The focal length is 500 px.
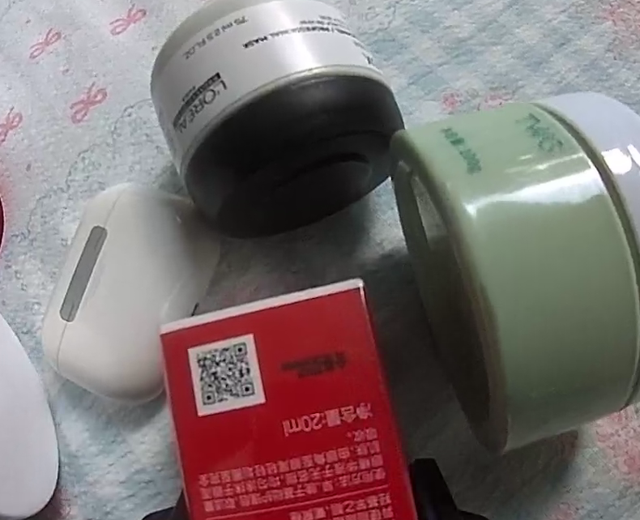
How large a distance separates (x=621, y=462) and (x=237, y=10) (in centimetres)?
14.7

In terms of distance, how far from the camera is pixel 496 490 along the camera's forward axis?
11.1 centimetres

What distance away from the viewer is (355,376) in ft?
0.28

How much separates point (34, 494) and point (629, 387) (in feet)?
0.45

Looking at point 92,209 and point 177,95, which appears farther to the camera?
point 92,209

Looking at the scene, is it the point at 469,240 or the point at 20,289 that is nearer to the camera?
the point at 469,240

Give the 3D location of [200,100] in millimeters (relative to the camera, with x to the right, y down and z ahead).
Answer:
(-24, -34, 98)

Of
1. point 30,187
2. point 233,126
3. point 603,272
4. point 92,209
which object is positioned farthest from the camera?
point 30,187

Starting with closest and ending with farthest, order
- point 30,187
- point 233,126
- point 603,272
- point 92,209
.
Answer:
1. point 603,272
2. point 233,126
3. point 92,209
4. point 30,187

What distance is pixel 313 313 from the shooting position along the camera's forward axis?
0.09 meters

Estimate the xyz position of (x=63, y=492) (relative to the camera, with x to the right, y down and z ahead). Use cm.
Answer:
(-7.5, 6.4, 11.8)

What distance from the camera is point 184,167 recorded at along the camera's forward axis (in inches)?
4.17

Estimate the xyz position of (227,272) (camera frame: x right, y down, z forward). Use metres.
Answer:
(-0.025, 0.003, 0.133)

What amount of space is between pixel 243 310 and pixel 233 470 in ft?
0.10

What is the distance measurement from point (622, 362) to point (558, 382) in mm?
13

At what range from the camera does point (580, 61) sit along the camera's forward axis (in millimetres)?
147

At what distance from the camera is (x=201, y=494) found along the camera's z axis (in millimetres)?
79

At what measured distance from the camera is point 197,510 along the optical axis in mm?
78

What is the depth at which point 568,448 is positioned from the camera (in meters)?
0.11

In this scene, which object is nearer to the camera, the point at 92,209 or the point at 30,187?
the point at 92,209

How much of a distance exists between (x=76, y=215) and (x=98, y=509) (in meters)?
0.09

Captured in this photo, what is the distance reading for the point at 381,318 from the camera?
127 mm

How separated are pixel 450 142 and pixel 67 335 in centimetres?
10.2
